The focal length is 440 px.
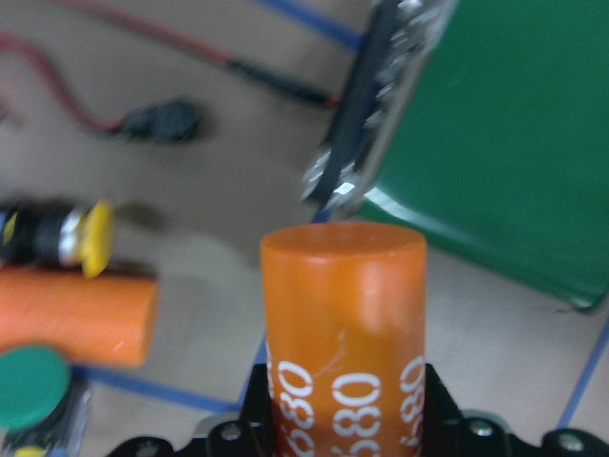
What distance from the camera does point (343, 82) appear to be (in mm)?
270

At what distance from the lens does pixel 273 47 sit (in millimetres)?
262

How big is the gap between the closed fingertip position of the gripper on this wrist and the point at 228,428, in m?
0.059

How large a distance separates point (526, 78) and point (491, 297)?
15.7 centimetres

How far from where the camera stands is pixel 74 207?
257mm

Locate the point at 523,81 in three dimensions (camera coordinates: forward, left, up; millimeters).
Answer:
(216, -106, 72)

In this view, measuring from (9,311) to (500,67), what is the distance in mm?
281

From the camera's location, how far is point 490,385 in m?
0.321

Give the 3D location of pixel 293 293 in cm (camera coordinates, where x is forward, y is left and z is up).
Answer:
(11.1, 0.4, -1.7)

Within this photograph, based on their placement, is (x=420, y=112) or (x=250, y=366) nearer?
(x=420, y=112)

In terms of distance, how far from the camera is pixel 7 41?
24.0cm

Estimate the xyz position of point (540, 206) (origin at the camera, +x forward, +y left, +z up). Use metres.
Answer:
(0.225, -0.118, 0.011)

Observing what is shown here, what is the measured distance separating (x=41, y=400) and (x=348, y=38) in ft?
0.863

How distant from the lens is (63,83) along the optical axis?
0.248 m

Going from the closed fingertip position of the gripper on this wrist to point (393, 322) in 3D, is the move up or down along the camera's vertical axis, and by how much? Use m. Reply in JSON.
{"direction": "up", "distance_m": 0.035}

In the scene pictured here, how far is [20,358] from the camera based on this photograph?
0.228 metres

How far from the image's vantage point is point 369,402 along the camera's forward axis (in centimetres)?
11.2

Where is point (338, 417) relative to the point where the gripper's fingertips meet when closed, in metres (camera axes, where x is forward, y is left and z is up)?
(-0.048, 0.004, 0.010)

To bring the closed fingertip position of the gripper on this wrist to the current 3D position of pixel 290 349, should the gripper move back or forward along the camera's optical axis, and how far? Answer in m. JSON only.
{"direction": "back", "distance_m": 0.046}

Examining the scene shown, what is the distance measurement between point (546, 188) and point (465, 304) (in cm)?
11.2

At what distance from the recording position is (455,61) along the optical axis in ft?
0.687

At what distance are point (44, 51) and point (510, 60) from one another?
0.813ft

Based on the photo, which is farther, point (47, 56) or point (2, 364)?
point (47, 56)

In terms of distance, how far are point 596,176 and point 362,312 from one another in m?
0.187

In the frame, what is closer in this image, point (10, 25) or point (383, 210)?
point (383, 210)
